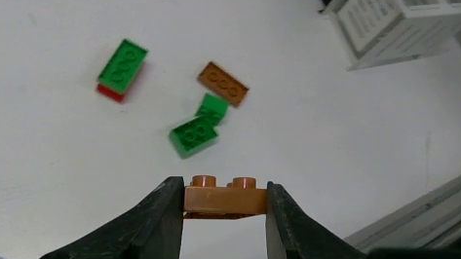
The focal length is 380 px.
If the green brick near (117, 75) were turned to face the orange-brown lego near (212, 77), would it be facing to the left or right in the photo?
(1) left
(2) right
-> (2)
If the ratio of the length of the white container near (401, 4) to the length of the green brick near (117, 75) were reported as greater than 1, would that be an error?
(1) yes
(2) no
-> (2)
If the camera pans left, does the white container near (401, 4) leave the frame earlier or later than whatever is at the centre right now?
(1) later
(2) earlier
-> (2)
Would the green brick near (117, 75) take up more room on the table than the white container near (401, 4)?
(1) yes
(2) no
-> (2)
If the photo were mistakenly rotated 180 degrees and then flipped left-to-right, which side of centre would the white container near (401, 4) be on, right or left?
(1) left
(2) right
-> (2)
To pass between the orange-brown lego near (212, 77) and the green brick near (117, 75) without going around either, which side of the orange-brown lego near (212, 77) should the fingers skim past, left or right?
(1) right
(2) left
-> (2)
